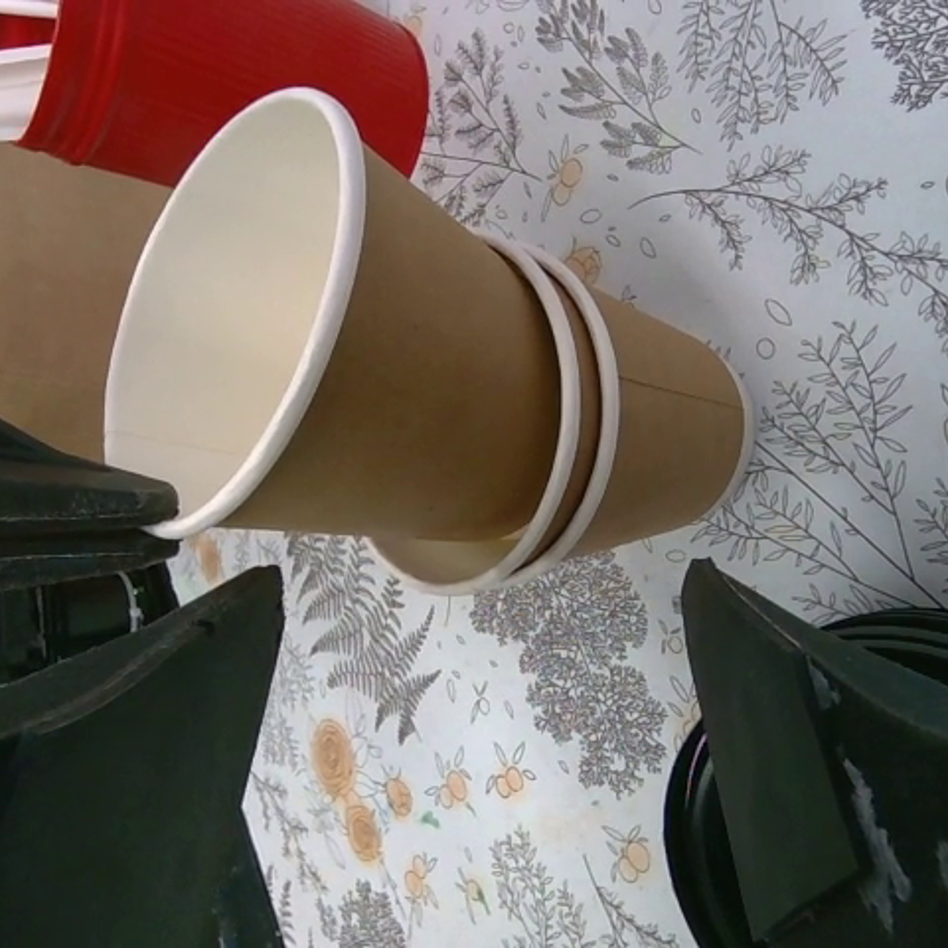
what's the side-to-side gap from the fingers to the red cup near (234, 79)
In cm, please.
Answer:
Left by 9.9 centimetres
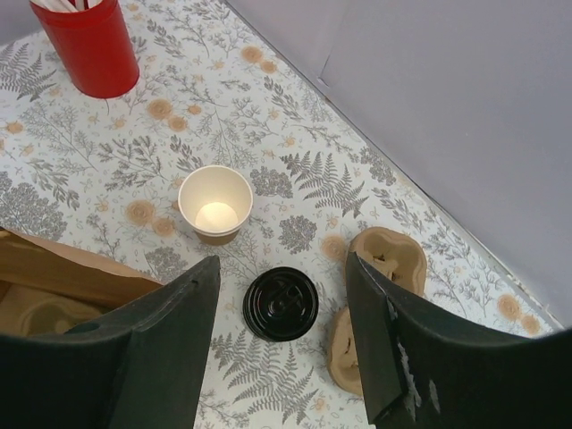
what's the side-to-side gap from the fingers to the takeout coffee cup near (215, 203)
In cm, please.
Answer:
Left by 10.1 centimetres
